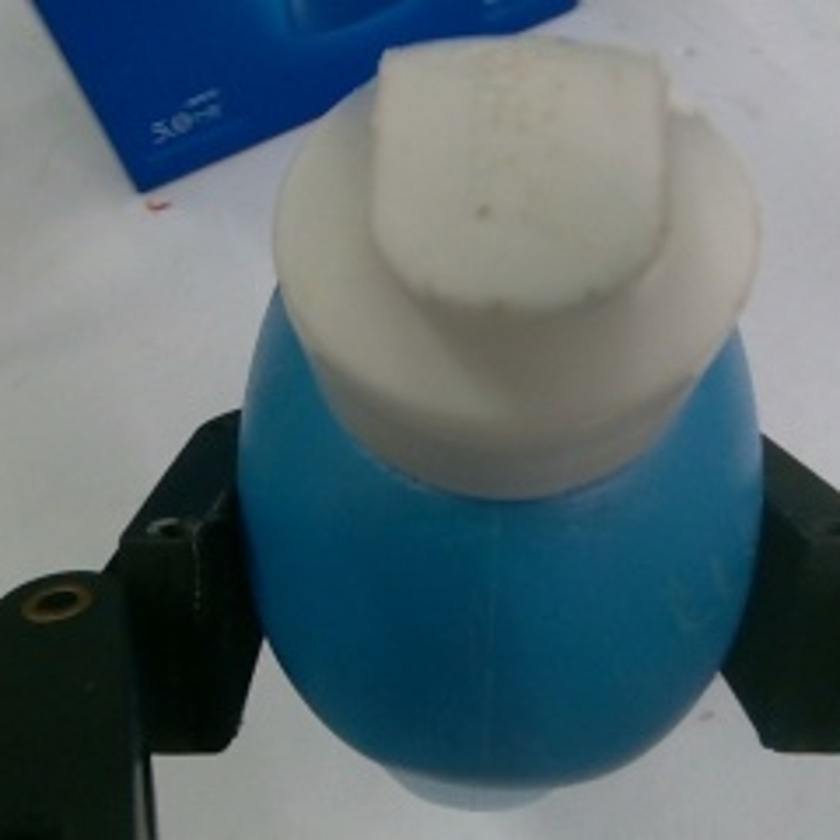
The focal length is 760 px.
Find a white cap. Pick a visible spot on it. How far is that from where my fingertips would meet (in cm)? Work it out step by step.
Where the fingertips would meet: at (457, 463), depth ~ 11.2 cm
White cap: at (519, 232), depth ~ 5.0 cm
Forward = object depth - fingertip depth = 5.0 - 11.2 = -6.2 cm
Right of the fingertips ~ -0.1 cm
Down from the fingertips ~ -1.9 cm
Straight-line distance = sqrt(forward**2 + right**2 + down**2) = sqrt((-6.2)**2 + (-0.1)**2 + (-1.9)**2) = 6.5 cm
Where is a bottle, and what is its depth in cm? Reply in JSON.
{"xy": [498, 432], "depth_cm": 5.5}
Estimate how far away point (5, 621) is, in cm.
6.8
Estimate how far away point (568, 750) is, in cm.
7.5
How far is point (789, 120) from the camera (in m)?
0.35
